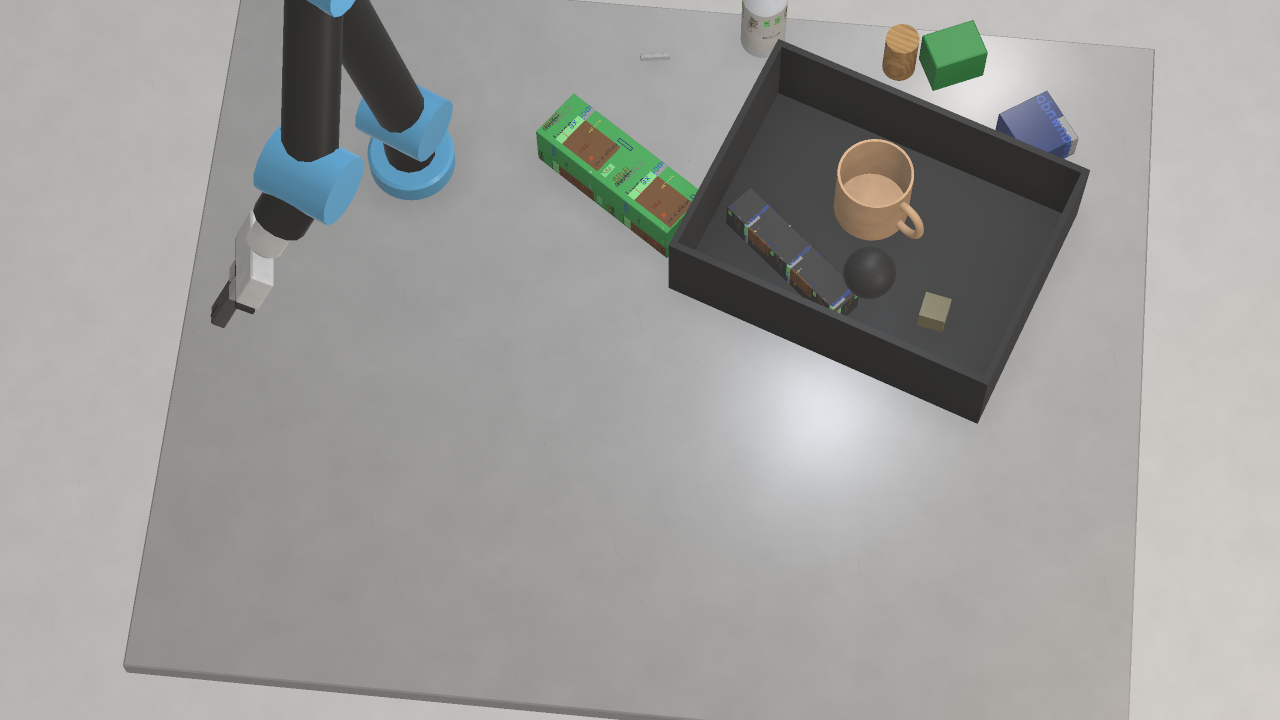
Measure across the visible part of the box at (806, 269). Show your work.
True size ≈ 19.2 cm
Opposite edges: (734, 201), (849, 311)
Size in the image = √((849 - 734)² + (311 - 201)²) = 159 px
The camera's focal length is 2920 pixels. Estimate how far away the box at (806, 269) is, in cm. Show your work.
Depth = focal length × true size / size in the image = 2920 × 19.2 / 159 = 352.6 cm
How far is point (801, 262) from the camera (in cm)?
343.0
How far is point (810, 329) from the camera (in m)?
3.385
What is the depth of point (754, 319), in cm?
343.6
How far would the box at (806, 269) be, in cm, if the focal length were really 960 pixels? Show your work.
Depth = focal length × true size / size in the image = 960 × 19.2 / 159 = 115.9 cm
